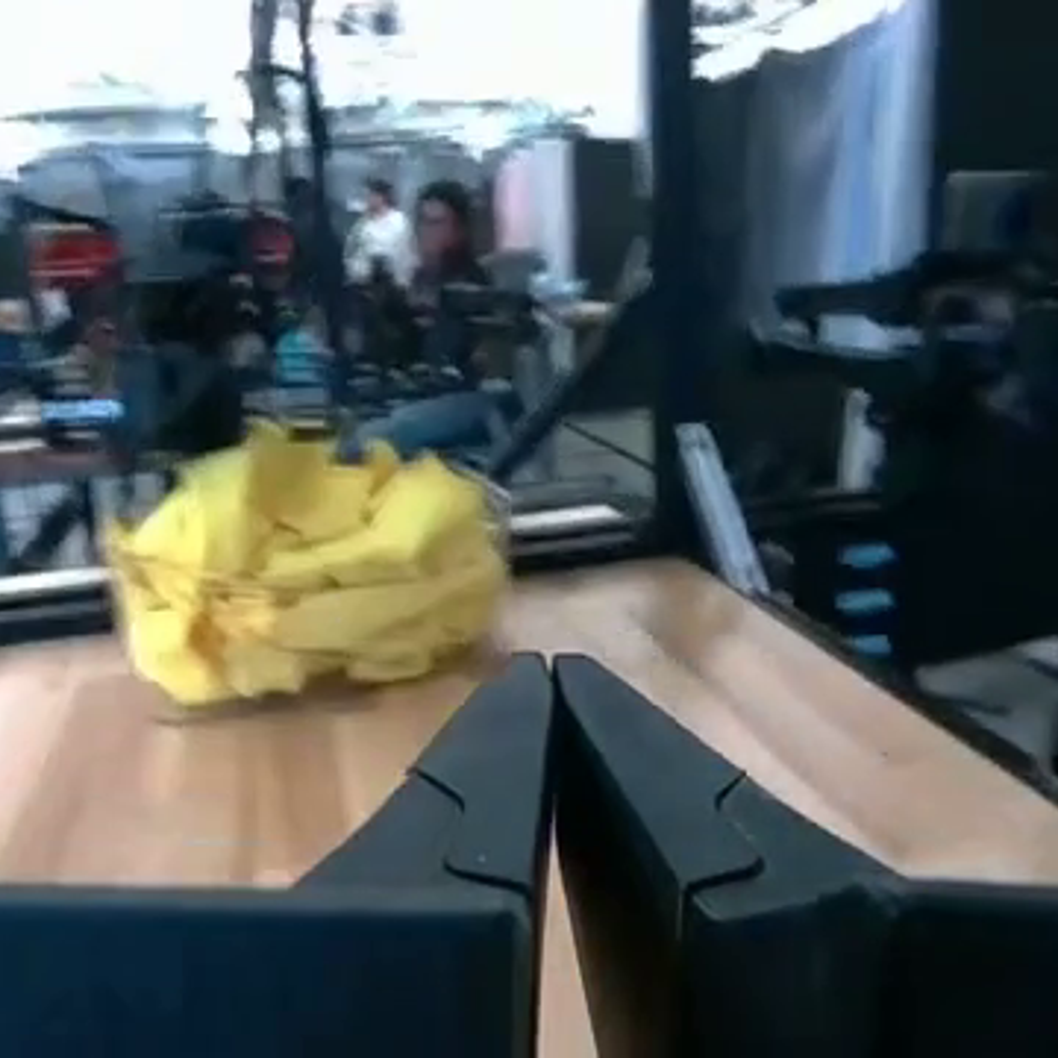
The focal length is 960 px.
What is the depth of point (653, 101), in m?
0.74
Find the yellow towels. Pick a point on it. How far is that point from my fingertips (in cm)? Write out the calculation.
Where the fingertips would meet: pixel (559, 704), depth ≈ 11.0 cm
Yellow towels: pixel (301, 571), depth ≈ 56.5 cm
Forward = object depth − fingertip depth = 56.5 − 11.0 = 45.5 cm
Right of the fingertips ≈ -11.1 cm
Down from the fingertips ≈ 0.1 cm
Distance = √(forward² + right² + down²) = √(45.5² + (-11.1)² + 0.1²) = 46.8 cm
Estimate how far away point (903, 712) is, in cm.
52.7
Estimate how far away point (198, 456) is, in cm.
56.9
